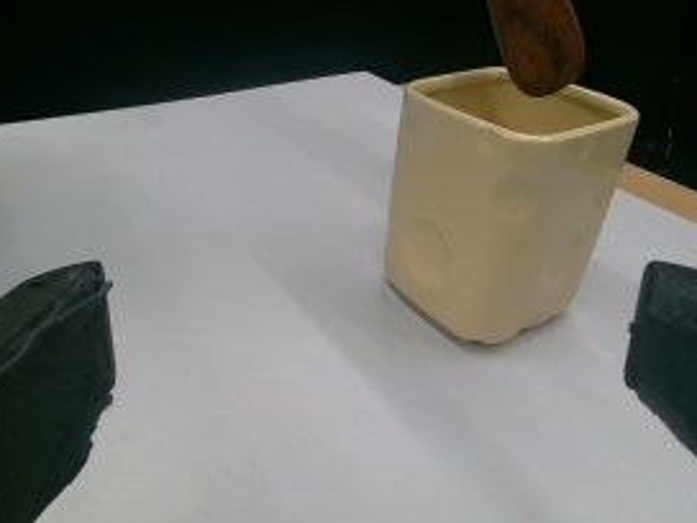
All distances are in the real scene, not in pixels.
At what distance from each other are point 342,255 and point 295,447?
138 millimetres

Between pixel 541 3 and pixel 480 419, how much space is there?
0.17m

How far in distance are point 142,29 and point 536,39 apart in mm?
612

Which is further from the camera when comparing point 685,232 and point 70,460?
point 685,232

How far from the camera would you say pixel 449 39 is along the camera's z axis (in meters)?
1.22

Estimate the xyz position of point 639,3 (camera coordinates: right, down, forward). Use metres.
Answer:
(0.742, -0.660, 1.436)

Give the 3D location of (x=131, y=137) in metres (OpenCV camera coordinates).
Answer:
(-0.180, -0.103, 0.450)

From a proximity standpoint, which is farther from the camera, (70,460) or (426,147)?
(426,147)

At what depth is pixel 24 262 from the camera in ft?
1.00

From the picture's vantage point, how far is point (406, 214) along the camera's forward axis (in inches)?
10.58

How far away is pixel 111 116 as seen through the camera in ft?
1.58

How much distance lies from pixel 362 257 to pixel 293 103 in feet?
0.86

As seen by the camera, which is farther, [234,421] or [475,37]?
[475,37]

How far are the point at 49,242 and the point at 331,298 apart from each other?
0.17 meters

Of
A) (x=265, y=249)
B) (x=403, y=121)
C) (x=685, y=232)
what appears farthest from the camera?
(x=685, y=232)

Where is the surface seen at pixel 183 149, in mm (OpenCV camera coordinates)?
(-132, -89, 435)

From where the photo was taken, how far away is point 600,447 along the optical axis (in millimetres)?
232

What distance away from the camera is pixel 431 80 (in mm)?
259

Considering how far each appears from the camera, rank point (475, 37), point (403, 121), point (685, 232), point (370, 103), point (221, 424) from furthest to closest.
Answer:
point (475, 37) > point (370, 103) > point (685, 232) > point (403, 121) > point (221, 424)

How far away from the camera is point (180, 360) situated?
255 mm

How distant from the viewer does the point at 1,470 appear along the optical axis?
6.2 centimetres

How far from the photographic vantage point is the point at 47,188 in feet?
1.23

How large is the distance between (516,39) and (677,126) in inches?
68.90
